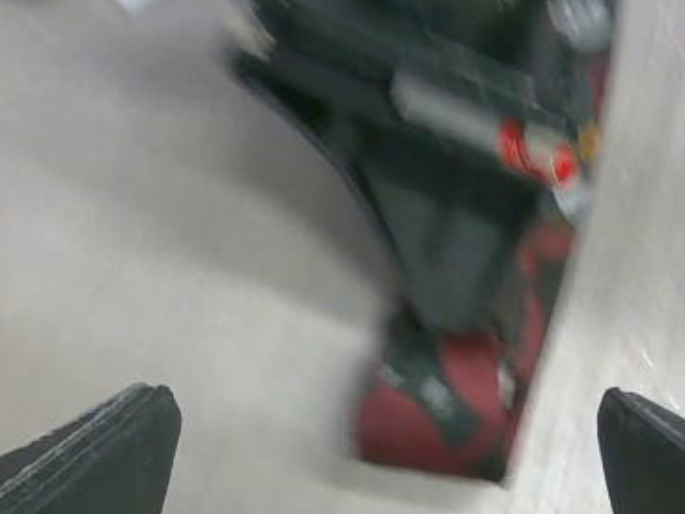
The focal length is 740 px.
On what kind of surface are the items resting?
A pale, plain, smooth-looking surface
How much is the distance from the point located at column 441, row 417 to point column 514, row 283 (inches)?
2.0
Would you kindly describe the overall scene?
The photograph is blurred and shows a dark and red object, which resembles a fabric bag or case, on a pale surface. A light-coloured cylindrical item with a bright red band lies across its dark part. Two dark gripper fingers are visible at the lower left and lower right edges.
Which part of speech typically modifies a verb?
An adverb
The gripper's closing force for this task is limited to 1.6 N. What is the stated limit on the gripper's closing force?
1.6 N
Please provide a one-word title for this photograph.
Blur
